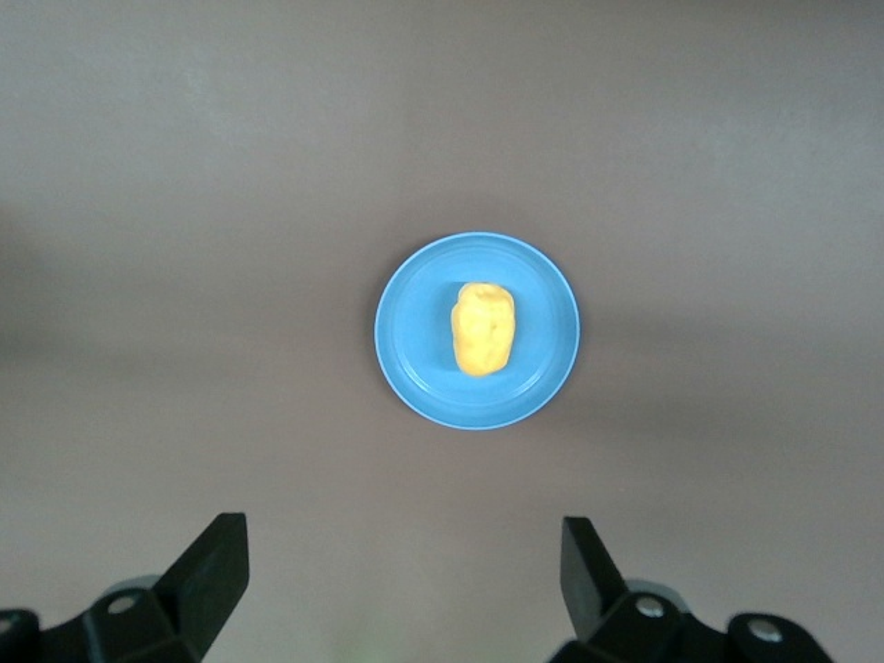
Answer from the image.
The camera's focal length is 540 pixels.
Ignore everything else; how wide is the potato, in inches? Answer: It's about 2.2 inches across.
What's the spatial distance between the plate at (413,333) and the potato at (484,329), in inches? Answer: 3.3 inches
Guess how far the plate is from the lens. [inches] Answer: I'd say 20.9 inches.
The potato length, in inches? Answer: Around 3.3 inches long.
